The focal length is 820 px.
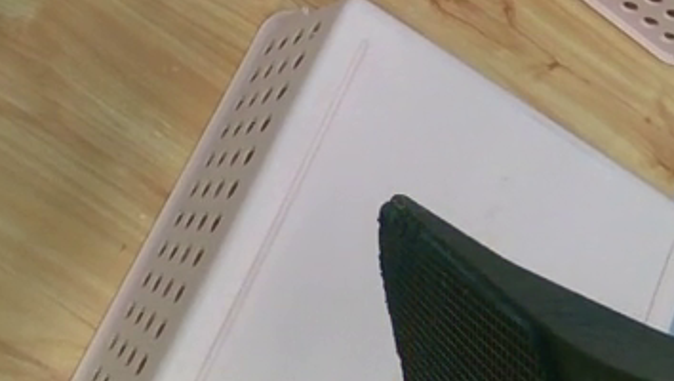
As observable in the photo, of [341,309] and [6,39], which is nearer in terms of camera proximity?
[341,309]

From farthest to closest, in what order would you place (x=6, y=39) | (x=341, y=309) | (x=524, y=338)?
(x=6, y=39) > (x=341, y=309) > (x=524, y=338)

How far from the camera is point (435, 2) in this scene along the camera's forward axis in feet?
1.418

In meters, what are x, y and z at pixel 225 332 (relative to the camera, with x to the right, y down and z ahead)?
(-0.040, 0.050, 0.296)

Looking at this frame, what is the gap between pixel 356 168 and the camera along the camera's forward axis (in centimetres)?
31.9

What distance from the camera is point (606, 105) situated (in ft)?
1.565

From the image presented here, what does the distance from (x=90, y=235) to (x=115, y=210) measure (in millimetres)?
15

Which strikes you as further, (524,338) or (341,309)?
(341,309)

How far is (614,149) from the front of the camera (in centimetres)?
47.9

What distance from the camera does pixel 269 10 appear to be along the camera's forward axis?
39.3 cm

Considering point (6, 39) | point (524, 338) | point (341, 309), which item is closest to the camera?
point (524, 338)

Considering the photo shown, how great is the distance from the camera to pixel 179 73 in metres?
0.373

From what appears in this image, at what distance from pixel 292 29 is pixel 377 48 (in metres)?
0.055

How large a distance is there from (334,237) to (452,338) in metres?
0.197

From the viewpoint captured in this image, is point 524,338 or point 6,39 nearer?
point 524,338

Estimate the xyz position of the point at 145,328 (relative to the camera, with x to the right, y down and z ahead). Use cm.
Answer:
(-7.6, 5.4, 32.1)

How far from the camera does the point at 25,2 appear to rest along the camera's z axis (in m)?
0.342

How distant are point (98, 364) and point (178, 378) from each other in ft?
0.230

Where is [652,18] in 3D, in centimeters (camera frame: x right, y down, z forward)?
(16.5, -9.3, 46.4)

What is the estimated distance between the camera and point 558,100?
46.4cm

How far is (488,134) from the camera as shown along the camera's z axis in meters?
0.344

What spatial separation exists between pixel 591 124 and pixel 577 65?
0.107 feet

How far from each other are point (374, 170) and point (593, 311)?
0.724ft
